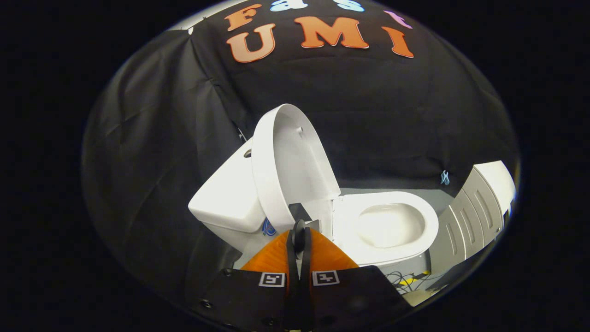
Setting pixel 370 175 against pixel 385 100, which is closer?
pixel 385 100

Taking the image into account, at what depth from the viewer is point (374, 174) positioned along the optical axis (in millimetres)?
1072

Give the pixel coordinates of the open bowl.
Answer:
[392, 223]

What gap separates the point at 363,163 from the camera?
103.1cm

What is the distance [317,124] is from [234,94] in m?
0.62

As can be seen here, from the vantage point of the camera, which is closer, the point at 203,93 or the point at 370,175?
the point at 203,93

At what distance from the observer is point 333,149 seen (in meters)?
1.00

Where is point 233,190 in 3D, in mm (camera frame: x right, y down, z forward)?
(-94, 30, 200)

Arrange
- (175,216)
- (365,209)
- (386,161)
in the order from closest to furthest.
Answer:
1. (365,209)
2. (175,216)
3. (386,161)

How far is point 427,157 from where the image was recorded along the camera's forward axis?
0.83 metres

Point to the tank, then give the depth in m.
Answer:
(226, 198), 0.188 m

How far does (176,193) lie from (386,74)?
1398mm

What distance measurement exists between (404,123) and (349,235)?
0.84 m

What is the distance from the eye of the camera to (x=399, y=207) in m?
0.43

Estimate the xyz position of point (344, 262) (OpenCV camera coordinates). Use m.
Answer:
(0.031, 0.073, 0.084)

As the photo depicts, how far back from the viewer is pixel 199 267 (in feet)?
2.06

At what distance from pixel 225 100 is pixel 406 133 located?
122.0cm

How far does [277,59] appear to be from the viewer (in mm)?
610

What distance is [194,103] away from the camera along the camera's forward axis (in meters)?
0.65

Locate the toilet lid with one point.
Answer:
(288,161)
